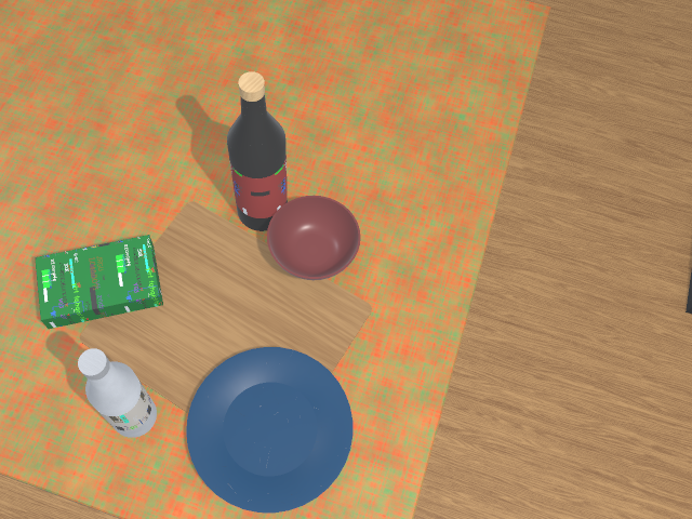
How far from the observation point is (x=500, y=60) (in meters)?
1.301

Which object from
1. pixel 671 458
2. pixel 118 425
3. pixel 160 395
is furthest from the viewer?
pixel 671 458

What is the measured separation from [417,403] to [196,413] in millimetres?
296

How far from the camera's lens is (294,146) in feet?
3.956

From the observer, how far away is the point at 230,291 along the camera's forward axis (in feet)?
3.585

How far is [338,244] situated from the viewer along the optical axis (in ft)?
3.692

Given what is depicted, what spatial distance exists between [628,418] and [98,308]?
1472mm

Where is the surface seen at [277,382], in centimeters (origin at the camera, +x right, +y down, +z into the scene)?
(-9.3, 16.6, 103.6)

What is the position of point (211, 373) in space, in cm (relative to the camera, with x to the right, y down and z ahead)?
(-18.1, 15.3, 102.4)

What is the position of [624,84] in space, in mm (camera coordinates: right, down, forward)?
(874, -549, 2461)

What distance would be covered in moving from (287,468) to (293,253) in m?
0.308

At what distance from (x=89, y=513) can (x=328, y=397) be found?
3.545 feet

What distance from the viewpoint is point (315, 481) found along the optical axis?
3.199 feet

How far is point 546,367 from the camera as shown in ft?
6.713

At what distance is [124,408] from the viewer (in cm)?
88.2

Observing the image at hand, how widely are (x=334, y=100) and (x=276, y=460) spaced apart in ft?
1.912

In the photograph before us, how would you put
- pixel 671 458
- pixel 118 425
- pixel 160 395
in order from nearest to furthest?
pixel 118 425, pixel 160 395, pixel 671 458

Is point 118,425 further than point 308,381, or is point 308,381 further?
point 308,381

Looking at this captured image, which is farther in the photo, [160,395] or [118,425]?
[160,395]

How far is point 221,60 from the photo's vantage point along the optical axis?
1.271 meters

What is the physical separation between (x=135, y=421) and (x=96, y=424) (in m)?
0.096

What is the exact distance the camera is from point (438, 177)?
1.195 meters
